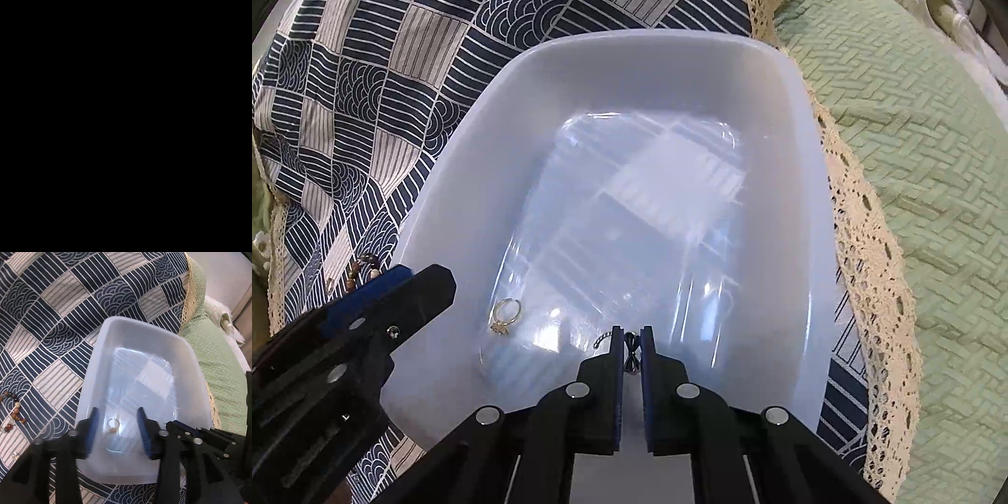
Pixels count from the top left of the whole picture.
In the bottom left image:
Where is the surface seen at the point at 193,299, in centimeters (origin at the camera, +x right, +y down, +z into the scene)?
(18.0, -20.3, 22.5)

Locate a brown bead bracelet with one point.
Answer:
[7, 411]

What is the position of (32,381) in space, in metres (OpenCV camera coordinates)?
(-0.171, 0.006, 0.169)

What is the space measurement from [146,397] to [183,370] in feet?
0.376

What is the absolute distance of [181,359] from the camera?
267 millimetres

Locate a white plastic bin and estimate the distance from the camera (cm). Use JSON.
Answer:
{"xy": [190, 352], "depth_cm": 24.7}

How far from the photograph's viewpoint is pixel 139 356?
0.927 ft

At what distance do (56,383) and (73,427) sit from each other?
84mm

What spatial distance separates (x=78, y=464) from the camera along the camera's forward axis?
3.45 inches

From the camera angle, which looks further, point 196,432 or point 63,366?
point 63,366

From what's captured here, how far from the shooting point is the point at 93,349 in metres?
0.167

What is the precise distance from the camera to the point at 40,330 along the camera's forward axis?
193mm

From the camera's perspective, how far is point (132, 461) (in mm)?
161

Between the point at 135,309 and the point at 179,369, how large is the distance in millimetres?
174

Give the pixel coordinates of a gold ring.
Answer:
[112,424]

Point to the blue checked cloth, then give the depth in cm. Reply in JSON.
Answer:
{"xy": [58, 310], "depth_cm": 18.3}

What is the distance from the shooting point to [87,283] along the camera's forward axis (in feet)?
0.549

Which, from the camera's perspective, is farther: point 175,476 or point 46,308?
point 46,308

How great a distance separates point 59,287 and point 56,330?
95 mm

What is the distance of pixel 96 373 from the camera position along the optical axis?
0.146 metres

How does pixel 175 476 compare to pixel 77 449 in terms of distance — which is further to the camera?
pixel 77 449
